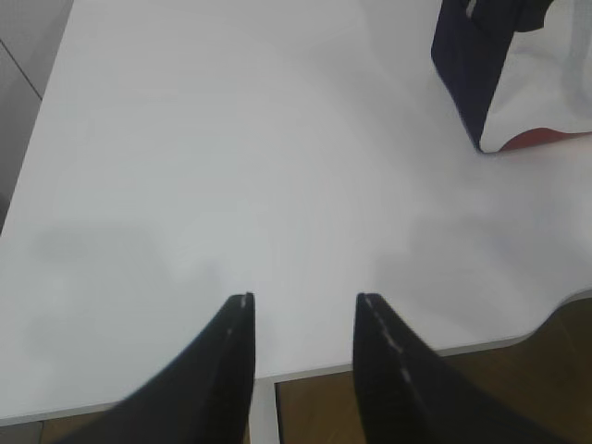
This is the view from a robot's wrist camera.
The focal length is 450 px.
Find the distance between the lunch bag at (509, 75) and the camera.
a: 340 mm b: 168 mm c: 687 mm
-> a
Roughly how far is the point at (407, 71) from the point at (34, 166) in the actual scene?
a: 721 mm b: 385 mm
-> b
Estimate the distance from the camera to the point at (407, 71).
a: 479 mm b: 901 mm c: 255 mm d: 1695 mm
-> a
